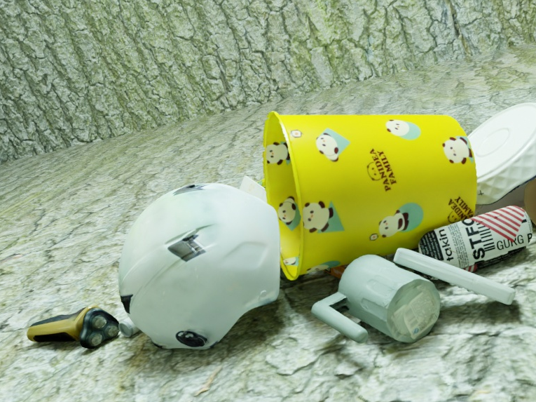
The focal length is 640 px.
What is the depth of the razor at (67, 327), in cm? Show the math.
Edge pixels: (32, 340), (114, 317)
Real size parallel to the image plane ≈ 12.9 cm
Apparent size = √((114 - 32)² + (340 - 317)²) = 85 px
Depth = focal length · real size / apparent size = 640 · 12.9 / 85 = 97.1 cm
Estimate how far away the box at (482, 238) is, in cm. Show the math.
Edge pixels: (418, 252), (528, 216)
Real size parallel to the image plane ≈ 16.1 cm
Apparent size = √((528 - 418)² + (252 - 216)²) = 116 px
Depth = focal length · real size / apparent size = 640 · 16.1 / 116 = 88.8 cm
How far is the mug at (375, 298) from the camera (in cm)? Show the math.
Edge pixels: (311, 308), (439, 308)
Real size parallel to the image plane ≈ 15.3 cm
Apparent size = 439 - 311 = 128 px
Depth = focal length · real size / apparent size = 640 · 15.3 / 128 = 76.5 cm
